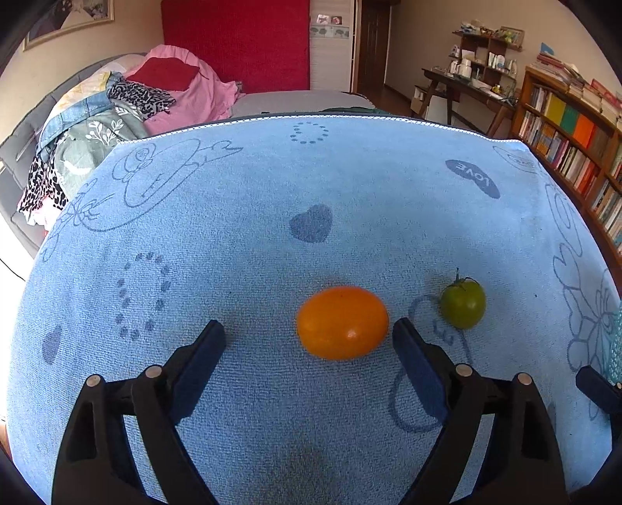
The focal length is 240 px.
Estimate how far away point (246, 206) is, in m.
0.177
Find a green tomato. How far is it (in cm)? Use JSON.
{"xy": [463, 298], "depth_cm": 11.2}
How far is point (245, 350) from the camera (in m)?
0.116
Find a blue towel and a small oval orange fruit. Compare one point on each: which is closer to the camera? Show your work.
Blue towel: pixel (229, 222), depth: about 16.8 cm
Small oval orange fruit: pixel (342, 321), depth: about 10.0 cm
Comparison: 10.0 < 16.8
Closer: small oval orange fruit
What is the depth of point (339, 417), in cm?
9.7
